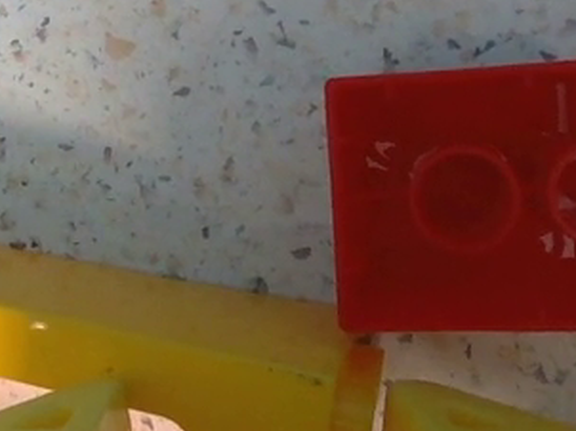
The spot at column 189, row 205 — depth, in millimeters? 122 millimeters
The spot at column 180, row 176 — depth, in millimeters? 121 millimeters
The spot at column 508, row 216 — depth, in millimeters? 90 millimeters
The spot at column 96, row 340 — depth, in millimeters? 94 millimeters
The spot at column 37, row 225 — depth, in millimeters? 128 millimeters
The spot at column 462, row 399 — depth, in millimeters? 86 millimeters
